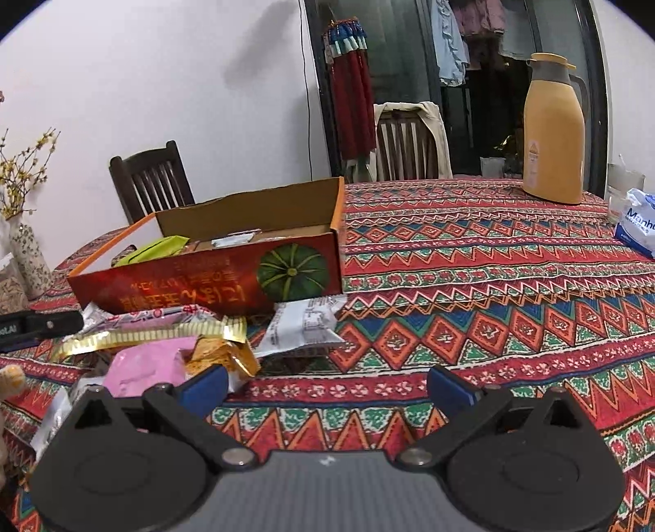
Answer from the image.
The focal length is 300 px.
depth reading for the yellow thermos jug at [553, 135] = 394 mm
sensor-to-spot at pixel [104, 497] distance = 34 mm
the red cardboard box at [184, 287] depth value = 257 mm
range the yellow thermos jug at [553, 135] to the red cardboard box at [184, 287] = 640 mm
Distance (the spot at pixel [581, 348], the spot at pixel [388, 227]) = 300 mm
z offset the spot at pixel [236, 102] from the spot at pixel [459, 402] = 1493 mm
